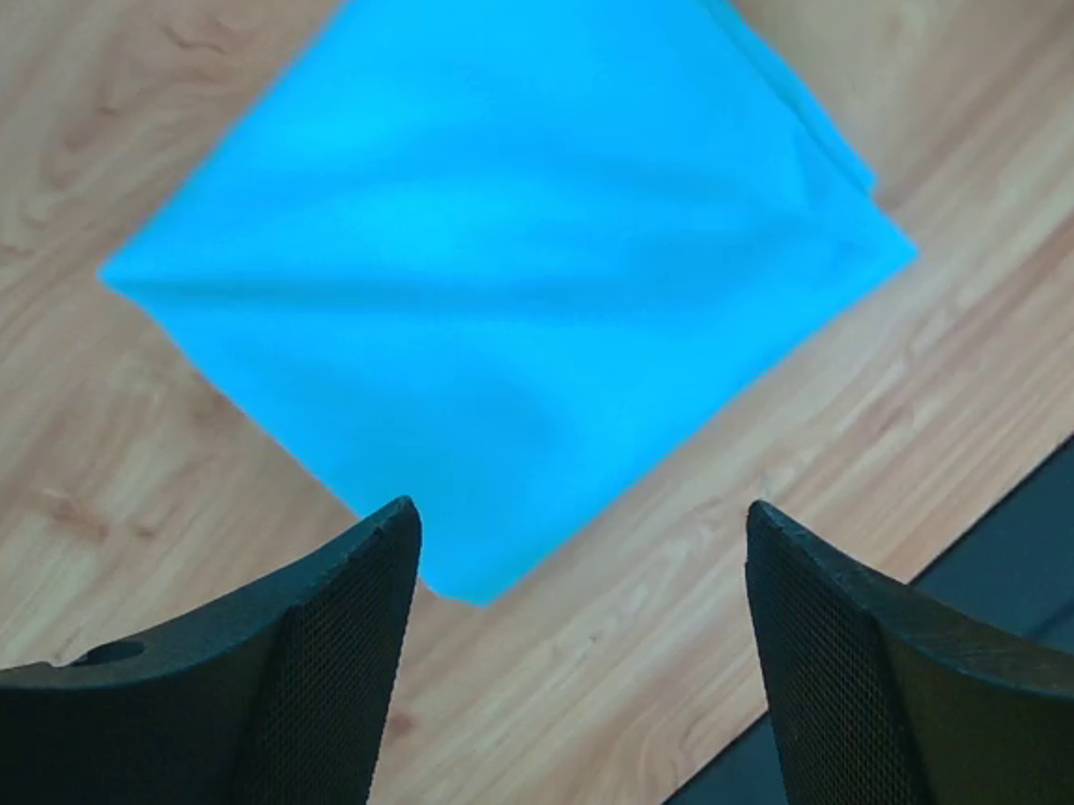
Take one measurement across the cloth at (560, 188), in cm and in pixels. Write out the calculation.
Physical size ≈ 22.9 cm
Opposite edges: (279, 441), (743, 24)
Apparent size = √((743 − 279)² + (441 − 24)²) = 624 px
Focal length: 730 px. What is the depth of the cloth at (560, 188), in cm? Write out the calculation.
Distance from the camera = focal length × physical size / apparent size = 730 × 22.9 / 624 = 26.8 cm
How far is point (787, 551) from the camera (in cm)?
12.4
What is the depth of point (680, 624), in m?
0.320
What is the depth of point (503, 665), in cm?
32.6
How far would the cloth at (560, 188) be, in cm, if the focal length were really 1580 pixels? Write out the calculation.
Distance from the camera = focal length × physical size / apparent size = 1580 × 22.9 / 624 = 58.0 cm
